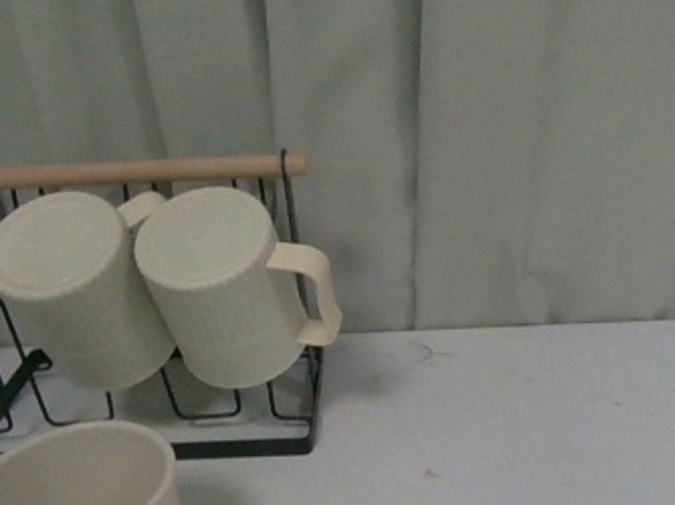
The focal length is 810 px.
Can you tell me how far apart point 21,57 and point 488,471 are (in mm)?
394

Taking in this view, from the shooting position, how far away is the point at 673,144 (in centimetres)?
53.1

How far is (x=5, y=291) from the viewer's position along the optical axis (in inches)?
17.01

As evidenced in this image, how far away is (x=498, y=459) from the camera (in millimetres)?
486

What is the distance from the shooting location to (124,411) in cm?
55.1

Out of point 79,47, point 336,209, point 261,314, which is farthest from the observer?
point 336,209

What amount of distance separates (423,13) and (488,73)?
5.5cm

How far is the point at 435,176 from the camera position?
0.553 m

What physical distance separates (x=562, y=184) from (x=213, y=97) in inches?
9.43

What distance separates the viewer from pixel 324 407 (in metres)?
0.552

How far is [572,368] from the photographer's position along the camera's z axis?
0.569 meters

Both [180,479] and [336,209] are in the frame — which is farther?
[336,209]

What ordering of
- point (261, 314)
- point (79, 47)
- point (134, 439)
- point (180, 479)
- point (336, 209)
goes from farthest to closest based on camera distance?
1. point (336, 209)
2. point (79, 47)
3. point (180, 479)
4. point (261, 314)
5. point (134, 439)

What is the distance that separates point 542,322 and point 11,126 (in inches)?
16.05

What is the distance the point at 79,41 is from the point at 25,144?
0.308ft

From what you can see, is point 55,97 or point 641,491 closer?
point 641,491

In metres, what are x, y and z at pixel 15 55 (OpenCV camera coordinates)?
(-0.203, -0.124, 0.547)

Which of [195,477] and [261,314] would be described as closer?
[261,314]

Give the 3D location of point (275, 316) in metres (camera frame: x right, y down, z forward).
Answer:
(-0.034, 0.036, 0.455)

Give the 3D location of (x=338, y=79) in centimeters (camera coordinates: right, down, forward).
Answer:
(0.2, -10.8, 52.5)

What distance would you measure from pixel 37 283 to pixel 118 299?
4.0 cm

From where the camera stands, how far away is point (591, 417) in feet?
1.692

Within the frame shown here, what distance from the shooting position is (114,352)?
46.7cm
